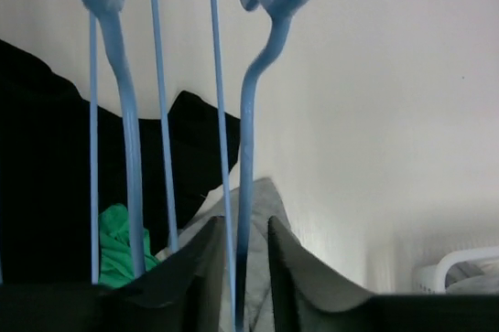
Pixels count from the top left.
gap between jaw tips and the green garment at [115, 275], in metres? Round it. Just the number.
0.32
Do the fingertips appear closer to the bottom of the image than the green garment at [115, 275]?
no
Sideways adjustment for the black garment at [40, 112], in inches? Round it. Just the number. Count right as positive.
-8
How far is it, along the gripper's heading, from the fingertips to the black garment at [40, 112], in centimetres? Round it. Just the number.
19
